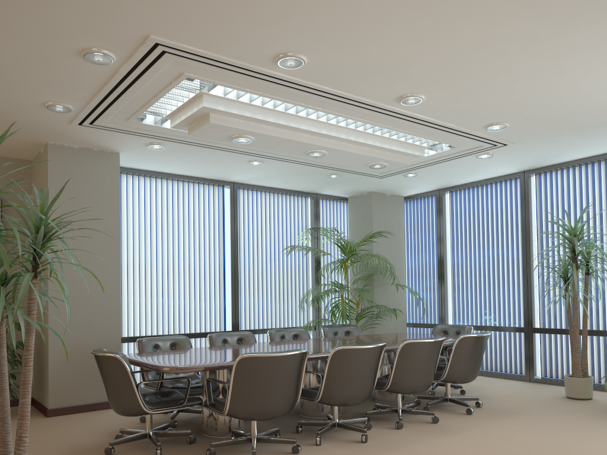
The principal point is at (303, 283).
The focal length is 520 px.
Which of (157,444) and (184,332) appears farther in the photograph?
(184,332)

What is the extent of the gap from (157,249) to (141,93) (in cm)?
312

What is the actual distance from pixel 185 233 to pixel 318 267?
7.99ft

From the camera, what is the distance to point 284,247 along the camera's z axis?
28.3 feet

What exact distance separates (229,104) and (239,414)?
2.70 meters

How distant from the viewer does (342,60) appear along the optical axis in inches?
154

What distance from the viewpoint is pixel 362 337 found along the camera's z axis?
21.6 ft

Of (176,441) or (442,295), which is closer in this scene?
(176,441)

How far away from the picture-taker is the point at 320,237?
29.8ft

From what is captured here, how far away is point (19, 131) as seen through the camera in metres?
5.44

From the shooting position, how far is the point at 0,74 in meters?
4.07

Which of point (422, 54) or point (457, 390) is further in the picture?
point (457, 390)

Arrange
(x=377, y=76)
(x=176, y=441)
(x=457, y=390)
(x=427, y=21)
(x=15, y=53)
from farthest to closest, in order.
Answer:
1. (x=457, y=390)
2. (x=176, y=441)
3. (x=377, y=76)
4. (x=15, y=53)
5. (x=427, y=21)

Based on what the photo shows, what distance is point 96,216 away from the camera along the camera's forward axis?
20.0ft

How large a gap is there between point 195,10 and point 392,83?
181cm

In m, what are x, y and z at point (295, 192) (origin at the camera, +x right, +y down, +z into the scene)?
(-0.13, -1.50, 8.68)

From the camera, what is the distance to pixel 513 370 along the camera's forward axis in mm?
7817

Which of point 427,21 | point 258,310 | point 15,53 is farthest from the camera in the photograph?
point 258,310

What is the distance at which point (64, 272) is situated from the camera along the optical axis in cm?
587

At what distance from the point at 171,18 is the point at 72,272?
11.6ft

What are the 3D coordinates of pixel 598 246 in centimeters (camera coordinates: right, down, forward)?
(354, -44, 628)

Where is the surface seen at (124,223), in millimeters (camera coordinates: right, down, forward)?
(-2421, -803, 7057)

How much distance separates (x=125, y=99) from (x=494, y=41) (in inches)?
119
